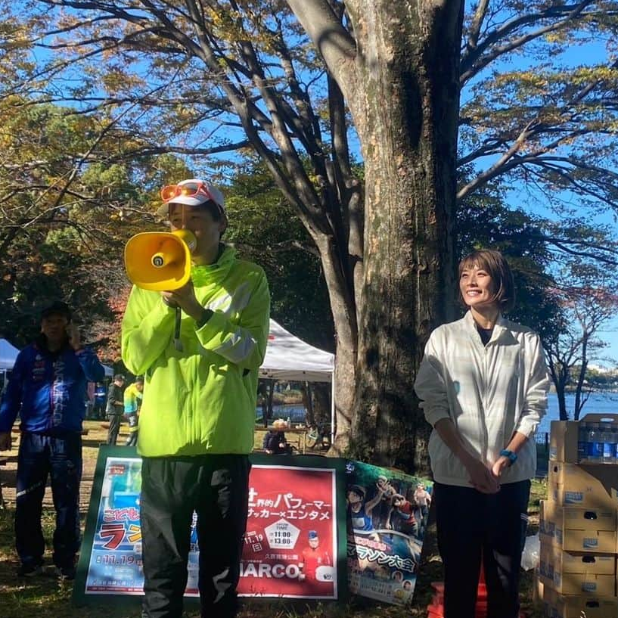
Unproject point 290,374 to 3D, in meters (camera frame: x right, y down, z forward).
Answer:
(-0.43, 1.51, 19.34)

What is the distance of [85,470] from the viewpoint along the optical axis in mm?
15668

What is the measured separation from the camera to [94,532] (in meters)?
4.97

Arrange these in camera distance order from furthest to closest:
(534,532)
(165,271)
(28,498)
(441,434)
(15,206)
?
(15,206) > (534,532) > (28,498) > (441,434) > (165,271)

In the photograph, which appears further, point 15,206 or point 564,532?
point 15,206

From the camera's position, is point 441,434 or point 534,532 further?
point 534,532

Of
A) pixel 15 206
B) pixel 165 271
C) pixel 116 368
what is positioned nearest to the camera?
pixel 165 271

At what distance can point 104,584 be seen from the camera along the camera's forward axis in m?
4.86

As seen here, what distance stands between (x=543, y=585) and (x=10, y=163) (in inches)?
320

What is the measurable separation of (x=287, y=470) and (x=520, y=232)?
1905cm

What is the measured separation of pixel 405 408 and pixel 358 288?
15.3 feet

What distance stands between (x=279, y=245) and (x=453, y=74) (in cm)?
1129

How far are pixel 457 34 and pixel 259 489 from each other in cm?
360

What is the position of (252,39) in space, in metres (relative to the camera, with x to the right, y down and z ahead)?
(-0.77, -3.68, 11.78)

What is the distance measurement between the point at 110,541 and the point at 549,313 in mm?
27206

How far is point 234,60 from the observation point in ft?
39.9

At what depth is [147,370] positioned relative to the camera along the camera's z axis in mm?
3258

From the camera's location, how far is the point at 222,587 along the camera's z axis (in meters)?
3.19

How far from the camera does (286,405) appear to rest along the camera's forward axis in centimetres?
7549

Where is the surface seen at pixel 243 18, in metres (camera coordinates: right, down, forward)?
(-0.90, -3.98, 11.83)

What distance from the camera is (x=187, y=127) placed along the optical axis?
13566mm

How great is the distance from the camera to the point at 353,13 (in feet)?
21.3

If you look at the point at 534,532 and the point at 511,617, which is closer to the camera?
the point at 511,617
